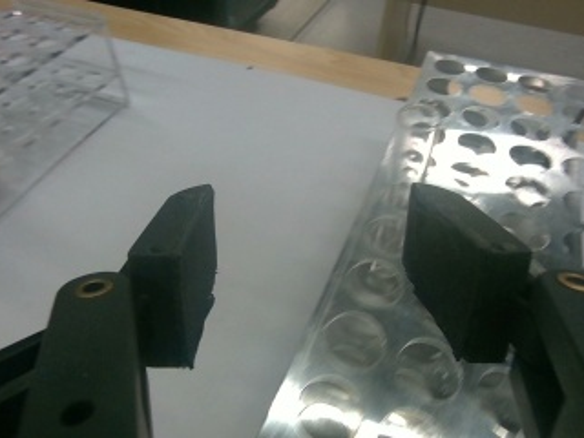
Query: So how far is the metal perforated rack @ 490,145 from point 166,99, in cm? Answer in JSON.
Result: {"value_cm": 25.5}
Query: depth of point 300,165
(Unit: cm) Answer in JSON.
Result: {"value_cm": 28.7}
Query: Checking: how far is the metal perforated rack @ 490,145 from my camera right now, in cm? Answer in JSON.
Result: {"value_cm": 19.2}
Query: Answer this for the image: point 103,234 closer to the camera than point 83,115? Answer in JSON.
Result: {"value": true}
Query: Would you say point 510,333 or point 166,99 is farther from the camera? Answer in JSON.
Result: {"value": "point 166,99"}
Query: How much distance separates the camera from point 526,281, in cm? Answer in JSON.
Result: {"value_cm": 7.5}
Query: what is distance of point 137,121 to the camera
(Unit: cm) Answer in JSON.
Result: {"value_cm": 31.4}
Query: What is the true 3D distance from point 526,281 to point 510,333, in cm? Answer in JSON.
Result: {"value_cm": 1.1}
